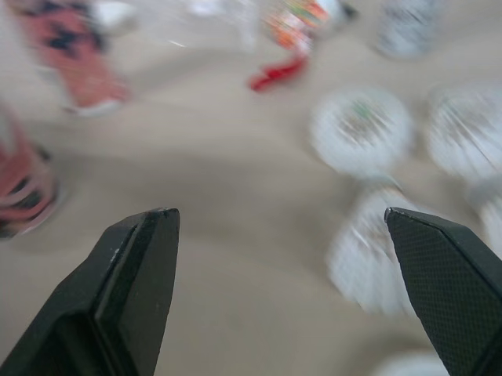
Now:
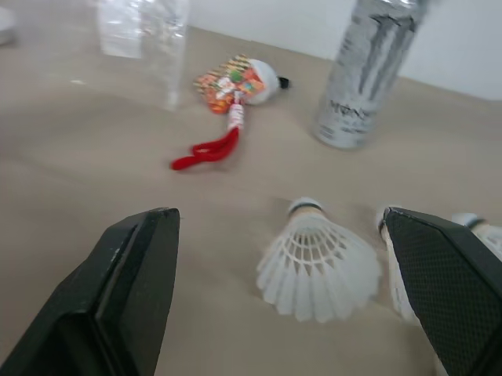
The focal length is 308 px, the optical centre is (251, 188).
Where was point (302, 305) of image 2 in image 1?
[355, 166]
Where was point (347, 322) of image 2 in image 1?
[393, 175]
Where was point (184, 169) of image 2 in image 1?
[262, 90]
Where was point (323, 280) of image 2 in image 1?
[375, 151]
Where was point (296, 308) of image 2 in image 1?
[350, 168]
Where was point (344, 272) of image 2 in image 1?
[395, 146]
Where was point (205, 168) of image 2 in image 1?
[279, 87]
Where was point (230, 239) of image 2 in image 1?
[300, 130]
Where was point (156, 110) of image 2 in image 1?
[238, 53]
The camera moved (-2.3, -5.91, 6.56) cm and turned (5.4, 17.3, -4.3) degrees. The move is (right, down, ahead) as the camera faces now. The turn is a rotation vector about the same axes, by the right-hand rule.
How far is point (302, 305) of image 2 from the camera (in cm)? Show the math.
Match in image 1: (355, 166)
Lens distortion: small
With the camera's turn undone = (355, 166) rotated by (-5.4, -17.3, 4.3) degrees = (258, 200)
Shift in y = 200 − 305 = -105 px
Pixels from centre = 200 − 188 = 12 px
Depth = (focal length × move down − pixels from centre × move ahead) ÷ shift = (308 × (-5.91) − 12 × 6.56) ÷ (-105) = (-1820.28 − 78.72) ÷ (-105) = -1899 ÷ (-105) = 18.1 cm
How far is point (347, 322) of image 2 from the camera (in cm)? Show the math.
Match in image 1: (393, 175)
Lens distortion: small
With the camera's turn undone = (393, 175) rotated by (-5.4, -17.3, 4.3) degrees = (291, 211)
Shift in y = 211 − 322 = -111 px
Pixels from centre = 211 − 188 = 23 px
Depth = (focal length × move down − pixels from centre × move ahead) ÷ shift = (308 × (-5.91) − 23 × 6.56) ÷ (-111) = (-1820.28 − 150.88) ÷ (-111) = -1971.16 ÷ (-111) = 17.8 cm
